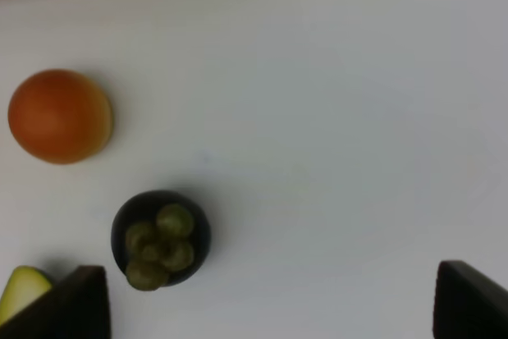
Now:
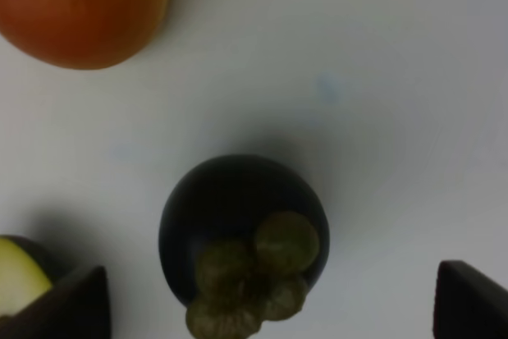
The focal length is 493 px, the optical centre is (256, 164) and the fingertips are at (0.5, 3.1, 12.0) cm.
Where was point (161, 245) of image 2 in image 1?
[112, 244]
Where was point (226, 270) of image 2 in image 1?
[142, 234]
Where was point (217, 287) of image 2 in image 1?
[139, 245]
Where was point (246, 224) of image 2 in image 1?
[153, 215]
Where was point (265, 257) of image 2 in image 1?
[162, 227]
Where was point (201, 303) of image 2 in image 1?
[132, 261]
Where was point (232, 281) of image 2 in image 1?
[147, 243]
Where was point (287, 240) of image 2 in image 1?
[172, 216]
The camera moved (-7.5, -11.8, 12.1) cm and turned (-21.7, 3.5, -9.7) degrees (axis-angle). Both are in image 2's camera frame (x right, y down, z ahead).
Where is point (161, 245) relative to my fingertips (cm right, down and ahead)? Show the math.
In image 1: (112, 244)
Lens distortion: small
Without the rotation = (112, 244) rotated by (21.7, -3.5, 9.7) degrees = (79, 26)
Shift in y = 26 - 245 = -219 px
Pixels from centre = 26 - 164 = -138 px
Depth = (focal length * move down - pixels from centre * move ahead) / shift = (493 * (-11.8) - (-138) * 12.1) / (-219) = (-5817.4 - (-1669.8)) / (-219) = -4147.6 / (-219) = 18.9 cm
Right of the camera = (x - centre x) * depth / focal length = (161 - 256) * 18.9 / 493 = -3.6 cm
Down from the camera = (y - centre y) * depth / focal length = (245 - 164) * 18.9 / 493 = 3.1 cm
From the fingertips = (right, down, depth) - fingertips = (-3.6, 3.1, 18.9) - (0.5, 3.1, 12.0) = (-4.1, 0.0, 6.9) cm
Between the fingers? no
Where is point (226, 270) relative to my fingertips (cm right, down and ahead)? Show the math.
In image 1: (142, 234)
Lens distortion: small
Without the rotation = (142, 234) rotated by (21.7, -3.5, 9.7) degrees = (112, 21)
Shift in y = 21 - 270 = -249 px
Pixels from centre = 21 - 164 = -143 px
Depth = (focal length * move down - pixels from centre * move ahead) / shift = (493 * (-11.8) - (-143) * 12.1) / (-249) = (-5817.4 - (-1730.3)) / (-249) = -4087.1 / (-249) = 16.4 cm
Right of the camera = (x - centre x) * depth / focal length = (226 - 256) * 16.4 / 493 = -1.0 cm
Down from the camera = (y - centre y) * depth / focal length = (270 - 164) * 16.4 / 493 = 3.5 cm
From the fingertips = (right, down, depth) - fingertips = (-1.0, 3.5, 16.4) - (0.5, 3.1, 12.0) = (-1.5, 0.4, 4.4) cm
Between the fingers? no
